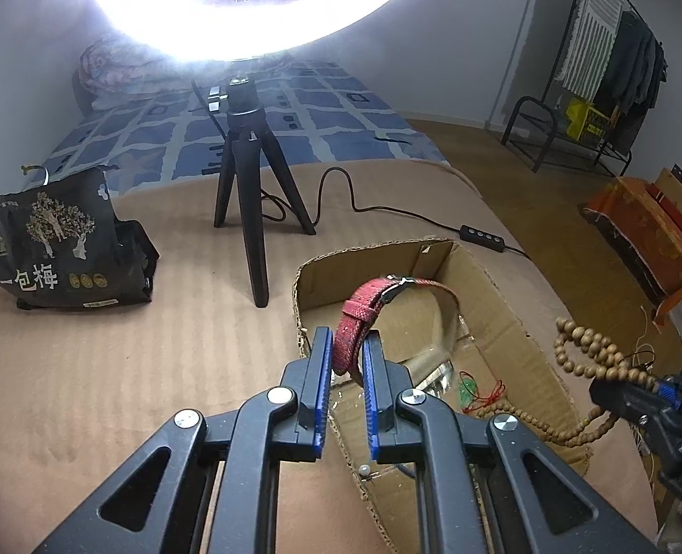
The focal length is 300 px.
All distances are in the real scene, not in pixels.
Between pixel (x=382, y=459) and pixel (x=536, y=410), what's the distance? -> 0.221 m
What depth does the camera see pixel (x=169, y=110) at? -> Maybe 0.610 m.
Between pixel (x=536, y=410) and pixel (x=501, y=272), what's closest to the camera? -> That's pixel (x=536, y=410).
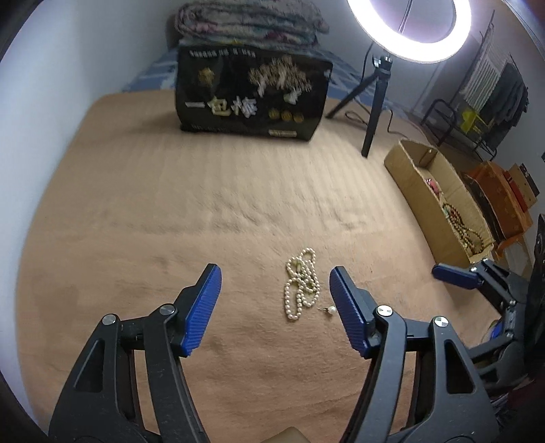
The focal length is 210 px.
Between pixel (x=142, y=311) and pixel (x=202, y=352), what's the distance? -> 0.070 m
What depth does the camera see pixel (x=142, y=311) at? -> Maybe 0.159 m.
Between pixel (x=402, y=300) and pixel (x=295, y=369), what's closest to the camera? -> That's pixel (x=295, y=369).
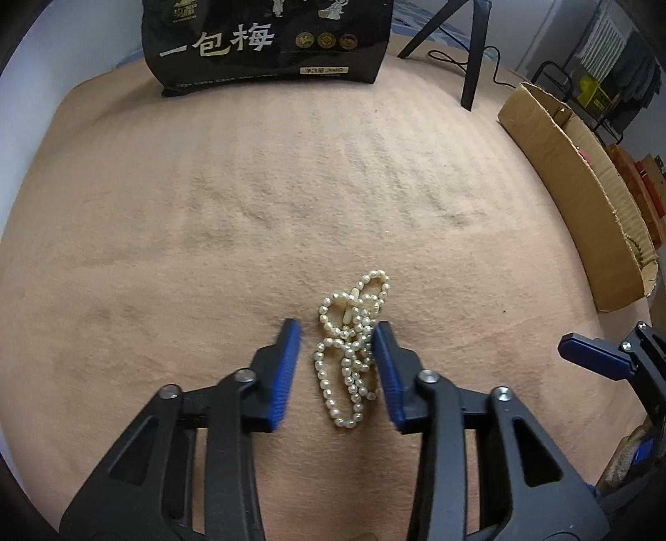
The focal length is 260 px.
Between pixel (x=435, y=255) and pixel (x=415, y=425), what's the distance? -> 0.100 m
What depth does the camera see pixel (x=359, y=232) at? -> Maybe 0.142 m.
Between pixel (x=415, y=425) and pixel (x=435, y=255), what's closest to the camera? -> That's pixel (x=415, y=425).
